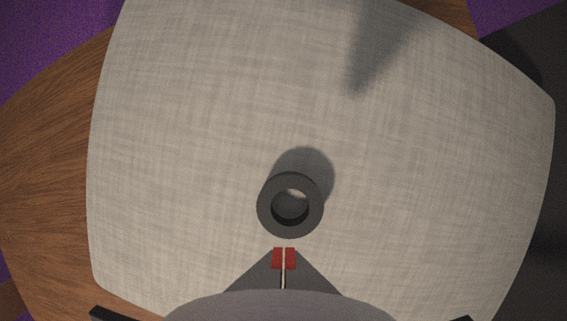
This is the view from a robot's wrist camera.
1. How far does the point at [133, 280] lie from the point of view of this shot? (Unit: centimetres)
22.1 centimetres
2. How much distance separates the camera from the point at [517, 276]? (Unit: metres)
0.321 metres
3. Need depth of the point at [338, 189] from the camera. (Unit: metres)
0.205 metres
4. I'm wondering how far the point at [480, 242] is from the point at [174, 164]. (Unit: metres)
0.358 metres
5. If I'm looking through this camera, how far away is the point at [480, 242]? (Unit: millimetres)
210 millimetres
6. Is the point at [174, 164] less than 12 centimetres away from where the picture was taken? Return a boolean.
false
